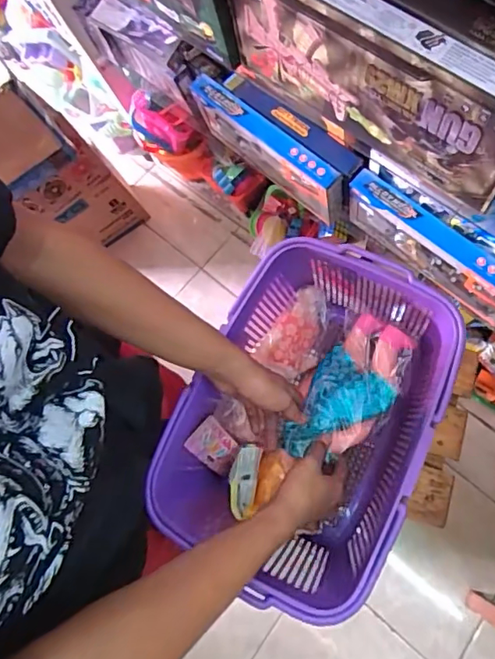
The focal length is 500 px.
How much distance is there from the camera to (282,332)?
764 millimetres

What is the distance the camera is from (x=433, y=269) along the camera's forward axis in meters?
0.88

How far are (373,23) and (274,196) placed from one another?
31.99 inches

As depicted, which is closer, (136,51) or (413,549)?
(136,51)

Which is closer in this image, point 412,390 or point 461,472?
point 412,390

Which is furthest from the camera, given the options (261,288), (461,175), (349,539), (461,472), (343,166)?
(461,472)

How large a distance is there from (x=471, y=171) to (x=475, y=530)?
1.08m

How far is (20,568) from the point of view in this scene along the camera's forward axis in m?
0.37

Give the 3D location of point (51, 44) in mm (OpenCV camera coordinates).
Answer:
(-563, -837, 1434)

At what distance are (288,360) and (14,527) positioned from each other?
1.533 ft

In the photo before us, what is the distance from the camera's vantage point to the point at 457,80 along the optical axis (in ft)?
1.53

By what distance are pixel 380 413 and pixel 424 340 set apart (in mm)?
127

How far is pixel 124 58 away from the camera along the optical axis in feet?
3.70

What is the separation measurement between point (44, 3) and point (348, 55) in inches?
34.31

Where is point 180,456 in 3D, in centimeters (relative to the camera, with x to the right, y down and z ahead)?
(-7.6, 15.2, 69.7)

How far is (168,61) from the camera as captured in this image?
3.135ft

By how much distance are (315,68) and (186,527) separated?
1.996 feet

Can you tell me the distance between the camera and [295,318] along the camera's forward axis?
0.76 m

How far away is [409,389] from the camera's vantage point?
777mm

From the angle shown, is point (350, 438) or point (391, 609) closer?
point (350, 438)

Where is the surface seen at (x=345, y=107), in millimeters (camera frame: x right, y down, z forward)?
(135, -308, 637)

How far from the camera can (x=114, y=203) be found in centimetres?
148.5

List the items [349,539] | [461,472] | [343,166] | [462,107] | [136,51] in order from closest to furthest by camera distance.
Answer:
[462,107] → [349,539] → [343,166] → [136,51] → [461,472]
